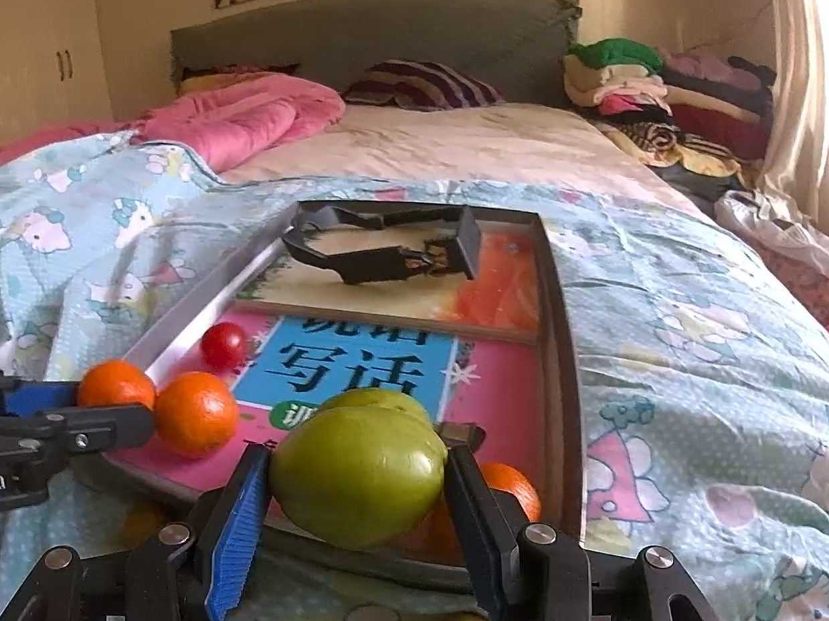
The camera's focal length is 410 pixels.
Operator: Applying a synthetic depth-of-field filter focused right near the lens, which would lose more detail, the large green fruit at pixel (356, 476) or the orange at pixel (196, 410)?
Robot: the orange
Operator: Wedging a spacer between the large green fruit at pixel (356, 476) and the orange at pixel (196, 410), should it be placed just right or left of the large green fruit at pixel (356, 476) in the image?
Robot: left
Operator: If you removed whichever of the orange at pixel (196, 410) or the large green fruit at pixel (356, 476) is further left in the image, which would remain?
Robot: the large green fruit
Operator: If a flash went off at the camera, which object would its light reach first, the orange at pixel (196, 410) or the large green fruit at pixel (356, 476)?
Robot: the large green fruit
